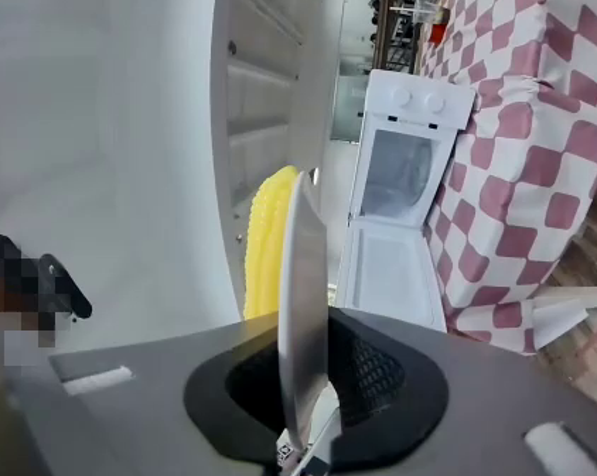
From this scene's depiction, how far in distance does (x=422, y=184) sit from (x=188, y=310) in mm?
3520

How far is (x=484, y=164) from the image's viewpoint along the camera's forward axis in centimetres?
31.8

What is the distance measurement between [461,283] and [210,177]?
1.856m

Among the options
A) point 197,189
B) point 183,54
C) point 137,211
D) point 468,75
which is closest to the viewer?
point 468,75

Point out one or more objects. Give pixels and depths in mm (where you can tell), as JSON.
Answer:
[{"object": "corn", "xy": [268, 243], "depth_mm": 112}, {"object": "plate", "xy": [303, 286]}]

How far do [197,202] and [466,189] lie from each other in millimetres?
2054

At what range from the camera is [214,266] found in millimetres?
2362

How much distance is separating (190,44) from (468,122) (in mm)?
1917

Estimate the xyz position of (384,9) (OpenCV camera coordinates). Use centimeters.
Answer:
(46.0, -128.1, 72.7)

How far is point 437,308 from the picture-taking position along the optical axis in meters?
0.439

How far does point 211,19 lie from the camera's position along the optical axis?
101.8 cm

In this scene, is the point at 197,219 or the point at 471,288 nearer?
the point at 471,288

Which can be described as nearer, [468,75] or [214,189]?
[468,75]

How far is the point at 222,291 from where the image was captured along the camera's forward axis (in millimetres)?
2588

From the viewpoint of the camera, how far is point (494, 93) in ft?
0.839

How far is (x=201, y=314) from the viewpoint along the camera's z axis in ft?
10.162

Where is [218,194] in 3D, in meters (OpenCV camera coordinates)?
(-0.719, -0.375, 1.842)

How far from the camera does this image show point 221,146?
166.5 cm
